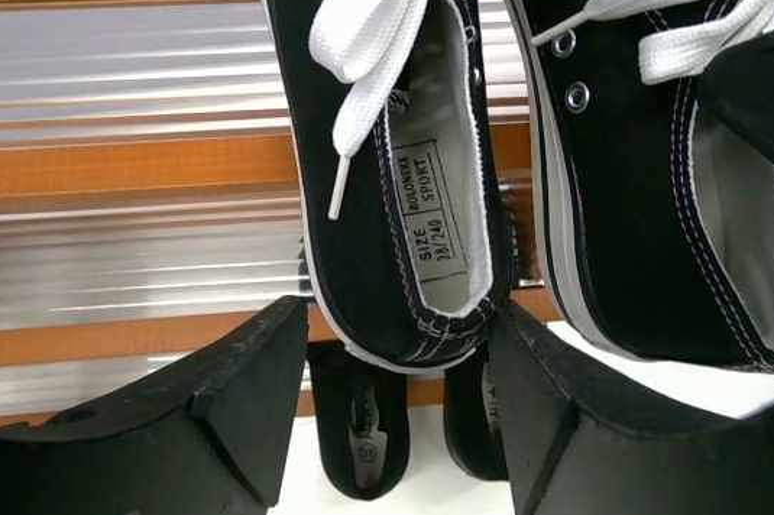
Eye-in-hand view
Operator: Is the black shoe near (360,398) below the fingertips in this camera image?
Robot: Yes.
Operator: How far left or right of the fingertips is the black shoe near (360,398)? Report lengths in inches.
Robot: 1.3 inches to the left.
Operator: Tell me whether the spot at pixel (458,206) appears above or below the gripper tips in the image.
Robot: Above.
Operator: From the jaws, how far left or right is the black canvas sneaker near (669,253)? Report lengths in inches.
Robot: 2.9 inches to the right.
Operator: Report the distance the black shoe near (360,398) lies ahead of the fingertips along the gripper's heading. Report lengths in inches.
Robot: Around 3.2 inches.
